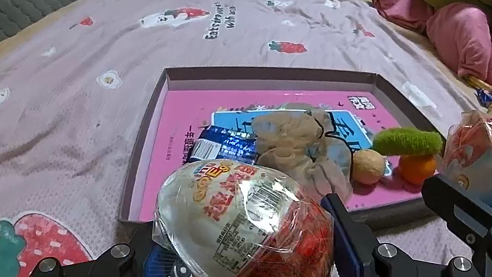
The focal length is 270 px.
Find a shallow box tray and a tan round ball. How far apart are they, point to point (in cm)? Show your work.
Shallow box tray: at (175, 78), depth ~ 32.5 cm
Tan round ball: at (367, 167), depth ~ 20.8 cm
Offset in the image plane ~ 21.8 cm
Depth offset = 32.5 - 20.8 = 11.7 cm
Total distance = sqrt(offset in the image plane**2 + depth offset**2) = sqrt(21.8**2 + 11.7**2) = 24.7 cm
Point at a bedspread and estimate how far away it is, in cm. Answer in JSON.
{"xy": [45, 91], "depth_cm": 27.8}
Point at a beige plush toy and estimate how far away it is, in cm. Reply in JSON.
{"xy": [296, 143], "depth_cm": 19.7}
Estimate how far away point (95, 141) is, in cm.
23.8
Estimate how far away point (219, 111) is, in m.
0.301
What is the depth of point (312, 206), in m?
0.086
